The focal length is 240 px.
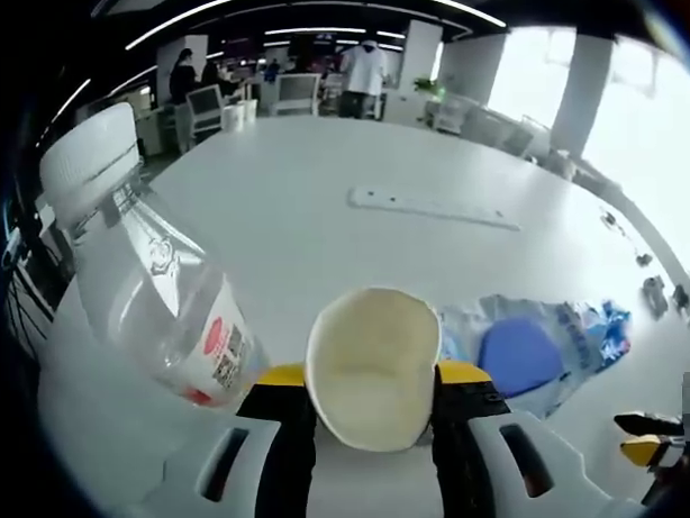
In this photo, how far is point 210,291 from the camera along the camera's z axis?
0.234ft

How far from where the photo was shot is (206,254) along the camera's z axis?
9.43 inches

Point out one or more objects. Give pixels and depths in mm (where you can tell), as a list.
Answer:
- long white strip (433,207): 339 mm
- clear plastic bottle (153,272)
- cream paper cup (373,362): 103 mm
- white table (320,165): 417 mm

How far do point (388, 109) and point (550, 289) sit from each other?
2883 mm

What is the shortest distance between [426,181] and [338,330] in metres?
0.378

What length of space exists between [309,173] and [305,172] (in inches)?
0.40

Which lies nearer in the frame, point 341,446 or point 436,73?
point 341,446

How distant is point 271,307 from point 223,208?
0.622 ft

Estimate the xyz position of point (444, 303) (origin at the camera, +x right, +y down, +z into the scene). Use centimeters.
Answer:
(9.5, 4.3, 21.3)

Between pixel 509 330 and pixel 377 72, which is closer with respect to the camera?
pixel 509 330

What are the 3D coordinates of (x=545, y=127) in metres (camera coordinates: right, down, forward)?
(1.823, -1.254, 1.362)

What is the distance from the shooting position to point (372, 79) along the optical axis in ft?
6.373

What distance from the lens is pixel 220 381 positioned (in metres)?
0.076

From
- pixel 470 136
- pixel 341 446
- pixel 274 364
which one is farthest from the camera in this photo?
pixel 470 136

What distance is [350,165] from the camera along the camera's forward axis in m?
0.423

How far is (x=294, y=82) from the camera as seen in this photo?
177.2 cm

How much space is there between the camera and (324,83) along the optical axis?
2443mm

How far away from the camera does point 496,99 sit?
2707mm
